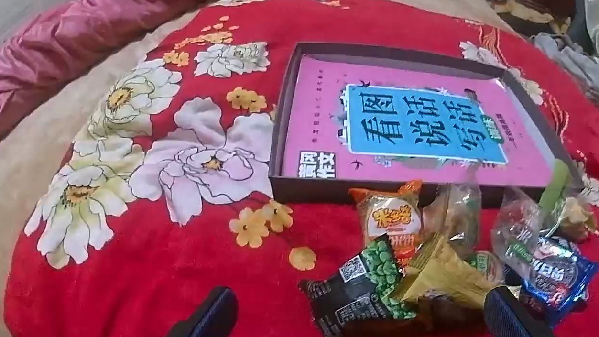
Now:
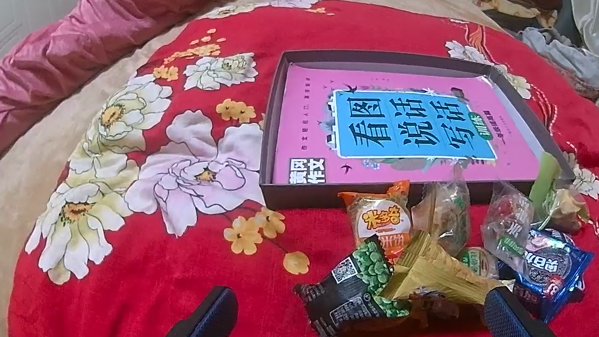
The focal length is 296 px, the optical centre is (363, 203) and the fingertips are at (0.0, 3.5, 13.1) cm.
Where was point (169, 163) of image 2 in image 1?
[176, 150]
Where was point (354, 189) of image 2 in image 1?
[365, 185]
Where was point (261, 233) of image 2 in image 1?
[268, 226]
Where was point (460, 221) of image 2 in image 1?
[471, 224]
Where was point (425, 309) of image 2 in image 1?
[432, 312]
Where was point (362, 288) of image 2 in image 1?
[369, 287]
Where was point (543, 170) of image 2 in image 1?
[554, 178]
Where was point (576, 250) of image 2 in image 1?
[583, 260]
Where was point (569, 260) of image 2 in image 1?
[575, 270]
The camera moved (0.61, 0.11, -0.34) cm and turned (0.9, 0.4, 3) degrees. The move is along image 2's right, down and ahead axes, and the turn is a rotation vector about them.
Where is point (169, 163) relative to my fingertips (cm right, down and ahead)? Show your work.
Same point in image 1: (176, 150)
Lens distortion: too large to triangulate
Estimated depth ≈ 24.8 cm
Right of the camera ≈ -19.5 cm
Down from the camera ≈ -4.0 cm
From the fingertips = (right, down, depth) − fingertips = (-19.5, -4.0, 24.8) − (0.0, 3.5, 13.1) = (-19.5, -7.5, 11.7) cm
Is that point where the fingertips would close? no
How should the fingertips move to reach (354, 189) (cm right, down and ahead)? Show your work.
Same point in image 1: (365, 185)
Lens distortion: small
With the camera's turn undone = (365, 185) rotated by (-0.9, -0.4, -3) degrees = (362, 190)
Parallax in x = 362 − 354 = 8 px, too small to triangulate
Estimated depth ≈ 21.0 cm
Right of the camera = (x − centre x) × depth ÷ focal length = (354 − 363) × 21.0 ÷ 296 = -0.6 cm
Down from the camera = (y − centre y) × depth ÷ focal length = (189 − 203) × 21.0 ÷ 296 = -1.0 cm
From the fingertips = (right, down, depth) − fingertips = (-0.6, -1.0, 21.0) − (0.0, 3.5, 13.1) = (-0.6, -4.5, 7.9) cm
Is that point where the fingertips would close? no
